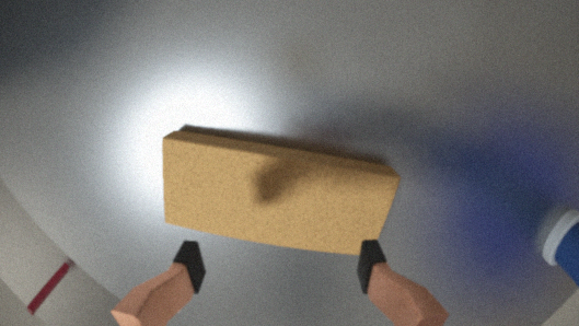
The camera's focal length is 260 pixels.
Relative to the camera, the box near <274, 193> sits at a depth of 18.0 centimeters.
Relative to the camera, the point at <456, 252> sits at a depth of 23.0 centimeters.
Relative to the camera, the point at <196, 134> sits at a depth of 18.6 centimeters.
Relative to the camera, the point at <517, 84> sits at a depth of 16.5 centimeters.
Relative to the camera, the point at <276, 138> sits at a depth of 18.9 centimeters.
